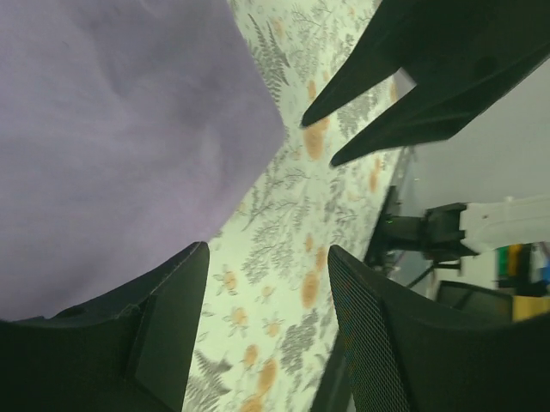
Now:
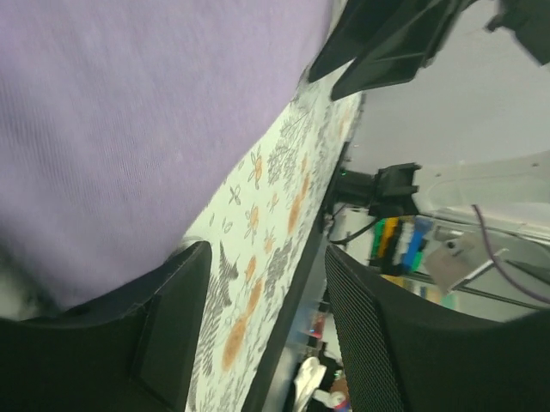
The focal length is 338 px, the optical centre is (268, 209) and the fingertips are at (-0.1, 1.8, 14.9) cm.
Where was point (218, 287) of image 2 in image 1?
[205, 383]
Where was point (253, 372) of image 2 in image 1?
out of view
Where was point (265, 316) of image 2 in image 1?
[295, 387]
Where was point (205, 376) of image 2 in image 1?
out of view
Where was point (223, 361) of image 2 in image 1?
out of view
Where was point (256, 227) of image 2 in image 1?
[245, 322]
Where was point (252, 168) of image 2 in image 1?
[219, 285]
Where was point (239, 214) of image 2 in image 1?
[214, 323]
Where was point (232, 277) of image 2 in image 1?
[223, 370]
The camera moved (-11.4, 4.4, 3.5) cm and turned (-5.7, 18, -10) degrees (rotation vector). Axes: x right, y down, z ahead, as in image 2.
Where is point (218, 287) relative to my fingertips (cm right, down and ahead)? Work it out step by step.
Same point in image 1: (205, 383)
Lens distortion: small
With the camera's turn undone = (205, 383) rotated by (5.7, -18, 10) degrees = (60, 338)
Shift in x = 60 - 218 = -158 px
Pixels from centre = 60 - 268 = -208 px
Depth = (focal length * move right - pixels from centre * move ahead) / shift = (338 * (-11.4) - (-208) * 3.5) / (-158) = (-3853.2 - (-728)) / (-158) = -3125.2 / (-158) = 19.8 cm
Right of the camera = (x - centre x) * depth / focal length = (218 - 268) * 19.8 / 338 = -2.9 cm
Down from the camera = (y - centre y) * depth / focal length = (287 - 209) * 19.8 / 338 = 4.6 cm
From the fingertips = (right, down, depth) - fingertips = (-2.9, 4.6, 19.8) - (-0.1, 1.8, 14.9) = (-2.8, 2.8, 4.9) cm
Would closing now pinch that exact spot? no
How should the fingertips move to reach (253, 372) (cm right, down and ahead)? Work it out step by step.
Same point in image 1: out of view, so can't triangulate
Estimated depth ≈ 33.6 cm
Right of the camera = (x - centre x) * depth / focal length = (253 - 268) * 33.6 / 338 = -1.5 cm
Down from the camera = (y - centre y) * depth / focal length = (372 - 209) * 33.6 / 338 = 16.2 cm
From the fingertips = (right, down, depth) - fingertips = (-1.5, 16.2, 33.6) - (-0.1, 1.8, 14.9) = (-1.4, 14.4, 18.7) cm
Would closing now pinch that exact spot? no
